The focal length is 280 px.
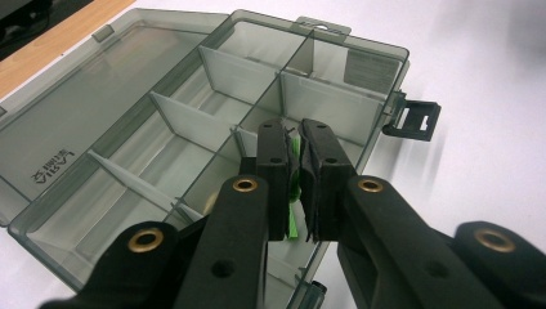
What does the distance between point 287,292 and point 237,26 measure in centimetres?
18.9

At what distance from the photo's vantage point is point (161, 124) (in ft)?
0.677

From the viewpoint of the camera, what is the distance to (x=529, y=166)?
0.166m

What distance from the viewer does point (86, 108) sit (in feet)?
0.742

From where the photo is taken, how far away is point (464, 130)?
18.4cm

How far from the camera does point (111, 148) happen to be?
16.2 centimetres

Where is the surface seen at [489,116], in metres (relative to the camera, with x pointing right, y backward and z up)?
(0.148, -0.189, 0.026)

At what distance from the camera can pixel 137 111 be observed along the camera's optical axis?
0.167 meters

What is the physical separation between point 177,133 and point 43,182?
84 mm

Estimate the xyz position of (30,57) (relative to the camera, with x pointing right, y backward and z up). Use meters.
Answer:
(-0.274, -0.313, 0.110)

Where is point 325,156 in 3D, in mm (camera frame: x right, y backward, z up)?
(16, -87, -1)

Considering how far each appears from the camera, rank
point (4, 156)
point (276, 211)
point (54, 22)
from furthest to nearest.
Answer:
point (54, 22) → point (4, 156) → point (276, 211)

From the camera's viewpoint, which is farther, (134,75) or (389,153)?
(134,75)

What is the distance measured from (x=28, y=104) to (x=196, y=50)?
0.161 meters

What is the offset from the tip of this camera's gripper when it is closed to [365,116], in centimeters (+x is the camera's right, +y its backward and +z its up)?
(4.9, -5.5, 1.7)

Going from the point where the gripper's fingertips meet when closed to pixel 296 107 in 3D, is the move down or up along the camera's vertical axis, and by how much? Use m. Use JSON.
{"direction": "up", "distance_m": 0.027}

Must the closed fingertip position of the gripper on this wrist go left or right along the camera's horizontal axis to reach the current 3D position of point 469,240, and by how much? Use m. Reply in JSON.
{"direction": "right", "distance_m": 0.038}

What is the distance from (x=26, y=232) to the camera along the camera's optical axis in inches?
5.28

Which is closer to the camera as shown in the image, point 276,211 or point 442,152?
point 276,211

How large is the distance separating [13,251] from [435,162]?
26.1 centimetres

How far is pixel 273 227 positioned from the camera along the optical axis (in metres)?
0.087

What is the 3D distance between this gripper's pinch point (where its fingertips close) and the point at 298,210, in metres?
0.067

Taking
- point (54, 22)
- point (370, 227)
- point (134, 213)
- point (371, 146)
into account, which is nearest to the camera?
point (370, 227)

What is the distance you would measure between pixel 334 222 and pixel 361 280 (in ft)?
0.063

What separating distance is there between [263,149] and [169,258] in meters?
0.045

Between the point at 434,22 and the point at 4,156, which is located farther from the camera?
the point at 434,22

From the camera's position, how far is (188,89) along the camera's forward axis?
0.216 meters
